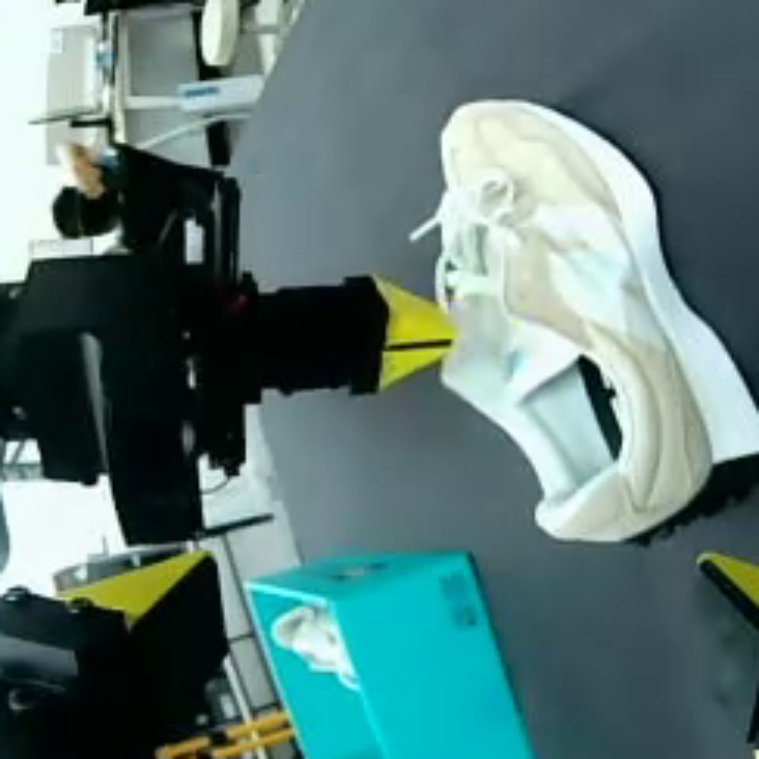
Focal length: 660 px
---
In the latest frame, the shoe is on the right.
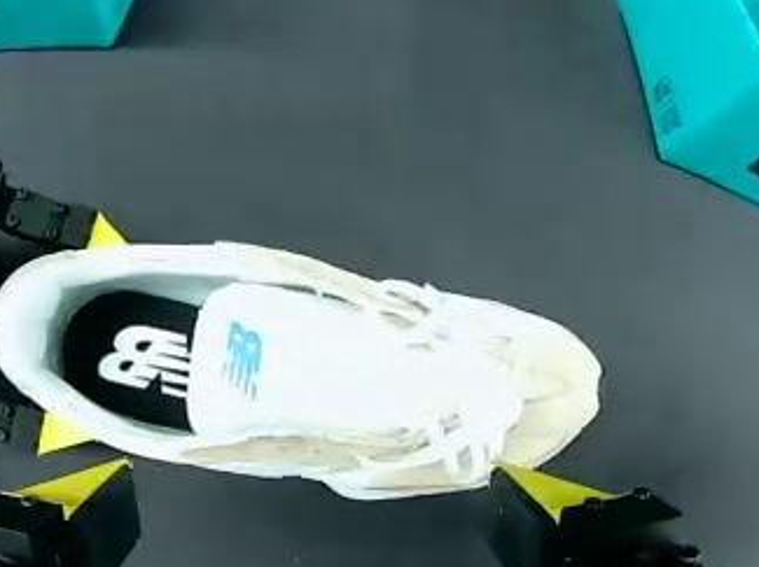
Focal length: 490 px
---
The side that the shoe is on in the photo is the left.
